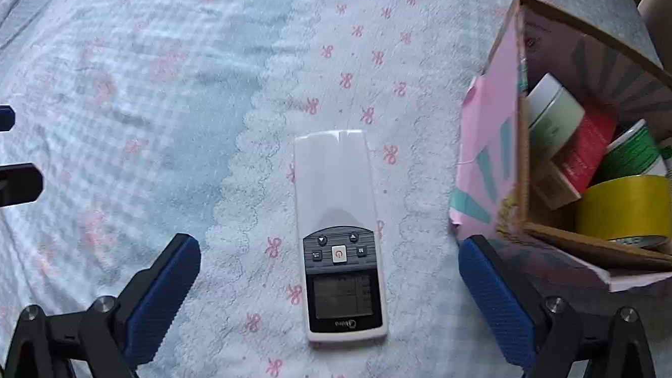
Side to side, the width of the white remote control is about 0.052 meters.
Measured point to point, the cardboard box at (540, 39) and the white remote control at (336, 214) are 0.211 meters apart.
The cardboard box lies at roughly 0.191 meters from the camera.
